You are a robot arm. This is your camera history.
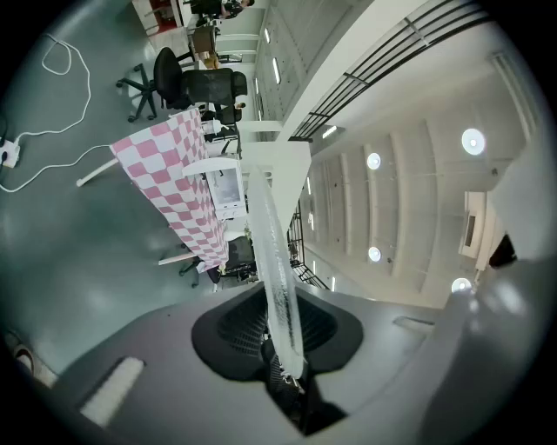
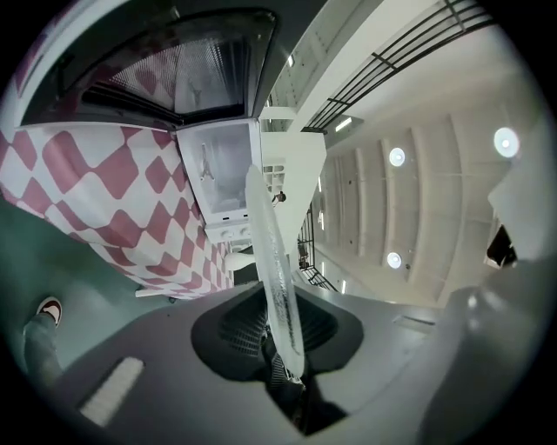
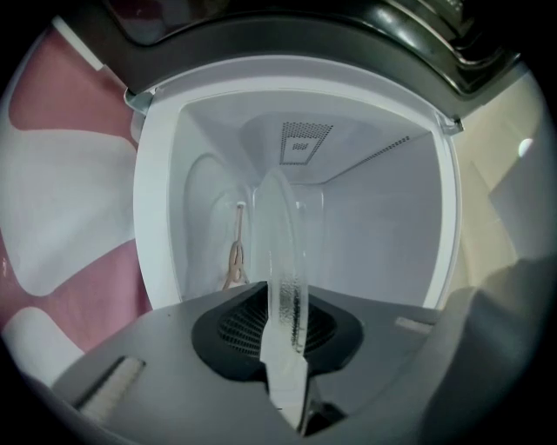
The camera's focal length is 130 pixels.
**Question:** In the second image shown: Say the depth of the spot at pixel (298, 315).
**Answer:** 8.1 centimetres.

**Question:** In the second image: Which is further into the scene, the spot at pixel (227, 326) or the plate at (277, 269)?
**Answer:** The plate at (277, 269).

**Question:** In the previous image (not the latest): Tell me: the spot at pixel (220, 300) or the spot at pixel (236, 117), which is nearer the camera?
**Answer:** The spot at pixel (220, 300).

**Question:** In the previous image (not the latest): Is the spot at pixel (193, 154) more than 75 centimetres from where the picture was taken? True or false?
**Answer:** False.

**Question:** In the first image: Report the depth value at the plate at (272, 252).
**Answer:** 10.2 centimetres.

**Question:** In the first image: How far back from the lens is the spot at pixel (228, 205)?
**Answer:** 103.3 centimetres.

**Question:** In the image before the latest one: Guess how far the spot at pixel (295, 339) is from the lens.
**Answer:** 7.4 centimetres.

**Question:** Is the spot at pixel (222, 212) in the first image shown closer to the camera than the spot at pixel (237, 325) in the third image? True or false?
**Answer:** False.

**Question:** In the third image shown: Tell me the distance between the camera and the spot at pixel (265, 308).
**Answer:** 9.6 centimetres.

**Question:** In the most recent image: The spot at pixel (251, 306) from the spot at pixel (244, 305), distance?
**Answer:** 0.9 centimetres.

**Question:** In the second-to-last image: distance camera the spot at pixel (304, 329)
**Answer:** 7.5 centimetres.

